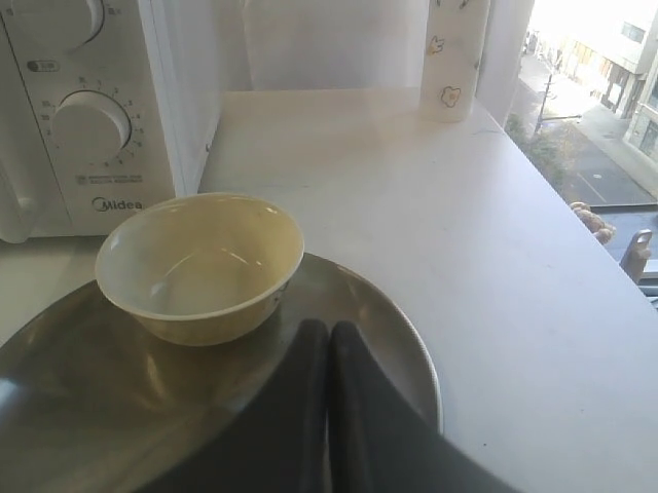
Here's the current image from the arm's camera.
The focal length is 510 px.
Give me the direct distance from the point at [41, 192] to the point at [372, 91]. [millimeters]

It's about 446 millimeters.

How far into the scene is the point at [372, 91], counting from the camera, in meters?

Depth: 0.686 meters.

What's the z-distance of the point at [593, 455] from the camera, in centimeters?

Its depth is about 26.0 centimeters.

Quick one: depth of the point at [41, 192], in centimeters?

36.1 centimeters or so.

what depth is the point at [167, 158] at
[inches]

The point at [167, 158] sits about 14.1 inches away.

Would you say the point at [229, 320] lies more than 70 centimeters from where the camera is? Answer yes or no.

no

